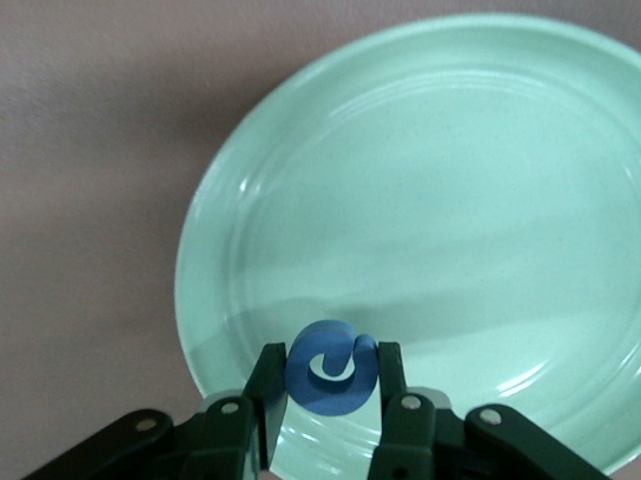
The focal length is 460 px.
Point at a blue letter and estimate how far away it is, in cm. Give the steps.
Pixel: (330, 367)
Edges: (317, 413), (347, 323)
Span in pixels = √((347 − 317)² + (413 − 323)²) = 95 px
Real span ≈ 2.9 cm
Distance = focal length × real span / span in pixels = 460 × 2.9 / 95 = 14.0 cm
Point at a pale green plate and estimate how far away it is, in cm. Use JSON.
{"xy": [500, 201], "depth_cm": 16.9}
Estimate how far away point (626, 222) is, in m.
0.171
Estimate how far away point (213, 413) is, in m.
0.114
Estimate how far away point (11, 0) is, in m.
0.146
